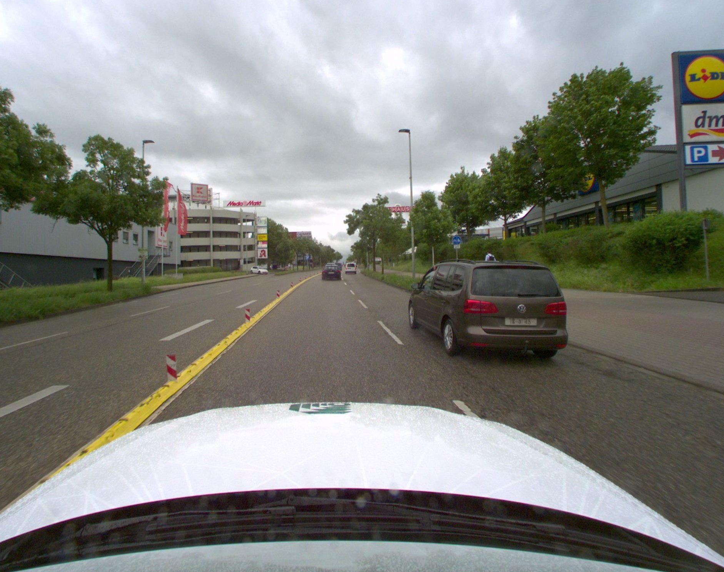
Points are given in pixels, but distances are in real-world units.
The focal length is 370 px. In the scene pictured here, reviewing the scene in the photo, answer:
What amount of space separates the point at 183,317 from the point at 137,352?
16.5ft

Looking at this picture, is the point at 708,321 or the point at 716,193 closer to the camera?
the point at 708,321

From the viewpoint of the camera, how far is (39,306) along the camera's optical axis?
12223 millimetres

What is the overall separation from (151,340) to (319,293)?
482 inches

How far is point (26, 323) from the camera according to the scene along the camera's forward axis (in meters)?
10.5

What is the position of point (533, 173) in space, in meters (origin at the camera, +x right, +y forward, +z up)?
(13.67, 32.08, 9.13)

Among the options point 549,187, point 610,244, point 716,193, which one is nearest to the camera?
point 610,244

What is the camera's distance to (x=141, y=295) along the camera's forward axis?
68.1 ft

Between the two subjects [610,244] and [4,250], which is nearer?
[610,244]

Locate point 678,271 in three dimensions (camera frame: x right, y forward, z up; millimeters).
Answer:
(12300, 16521, 652)

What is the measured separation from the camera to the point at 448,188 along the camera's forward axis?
50.2 metres

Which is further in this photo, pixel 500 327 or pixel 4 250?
pixel 4 250

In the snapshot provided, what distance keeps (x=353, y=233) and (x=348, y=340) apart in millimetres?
41730

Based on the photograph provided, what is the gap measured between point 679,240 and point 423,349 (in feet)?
46.8

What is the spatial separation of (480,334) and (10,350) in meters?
8.80

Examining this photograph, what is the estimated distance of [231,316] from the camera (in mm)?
10957

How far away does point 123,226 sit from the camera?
61.1ft

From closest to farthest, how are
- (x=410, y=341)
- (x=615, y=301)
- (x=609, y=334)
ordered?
(x=410, y=341) → (x=609, y=334) → (x=615, y=301)

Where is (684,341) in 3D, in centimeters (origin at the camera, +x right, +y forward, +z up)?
(570, 763, -96)

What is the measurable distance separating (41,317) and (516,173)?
33.9 m

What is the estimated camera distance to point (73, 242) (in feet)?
114

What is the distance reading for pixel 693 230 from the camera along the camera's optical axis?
15661 mm

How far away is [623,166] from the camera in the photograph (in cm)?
2661
